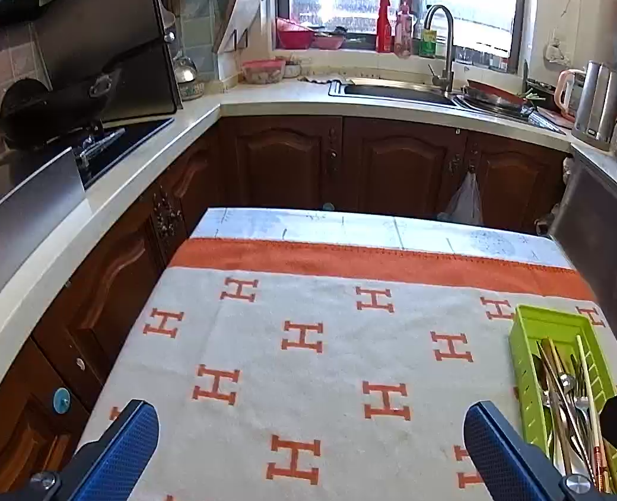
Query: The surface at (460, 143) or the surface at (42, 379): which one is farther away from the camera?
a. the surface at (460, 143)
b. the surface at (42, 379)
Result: a.
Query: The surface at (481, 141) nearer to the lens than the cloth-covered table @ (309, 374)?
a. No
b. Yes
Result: a.
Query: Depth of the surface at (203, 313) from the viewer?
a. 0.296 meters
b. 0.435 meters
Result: b.
